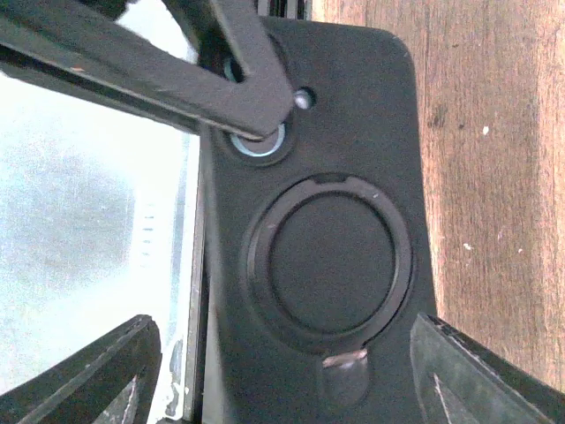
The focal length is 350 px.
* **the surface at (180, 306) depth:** 28.4 cm
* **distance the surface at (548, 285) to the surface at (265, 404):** 16.9 cm
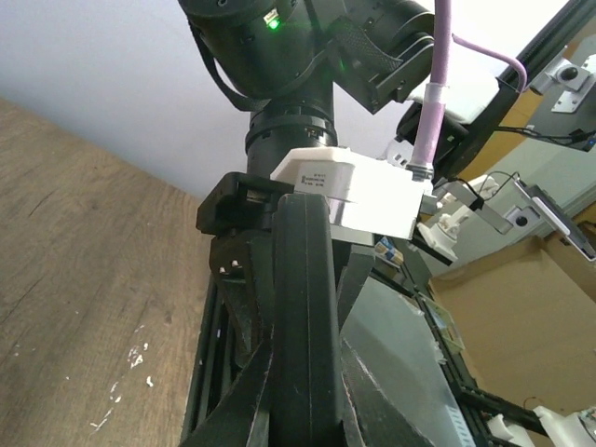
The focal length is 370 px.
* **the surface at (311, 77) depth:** 23.2 cm
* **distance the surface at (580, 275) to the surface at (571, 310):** 30.5 cm
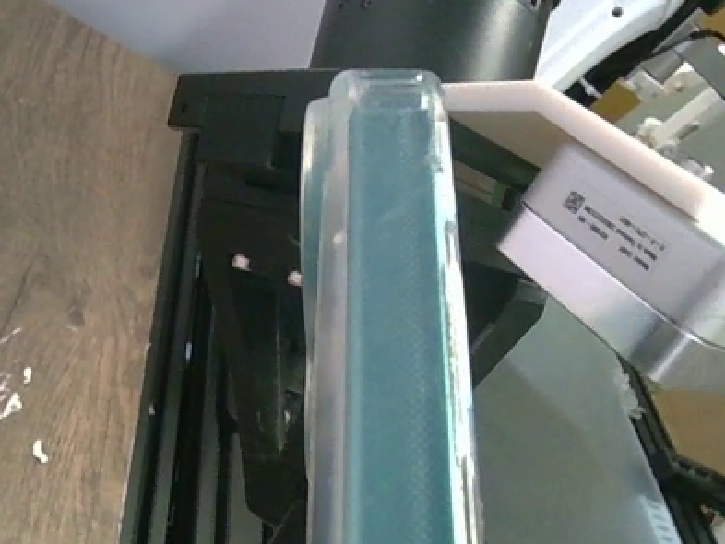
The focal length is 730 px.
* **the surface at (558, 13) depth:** 40.0 cm
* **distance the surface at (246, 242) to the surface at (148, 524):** 24.1 cm
